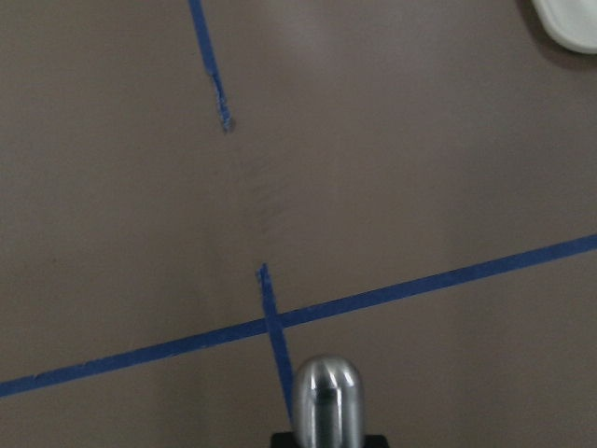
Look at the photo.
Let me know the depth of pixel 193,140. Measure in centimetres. 32.7
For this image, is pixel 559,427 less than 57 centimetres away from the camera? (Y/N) Y
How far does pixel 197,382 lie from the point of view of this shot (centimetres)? 28.8
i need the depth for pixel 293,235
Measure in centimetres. 30.6
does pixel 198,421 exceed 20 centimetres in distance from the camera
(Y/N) Y
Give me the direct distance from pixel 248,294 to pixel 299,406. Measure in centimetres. 15.2
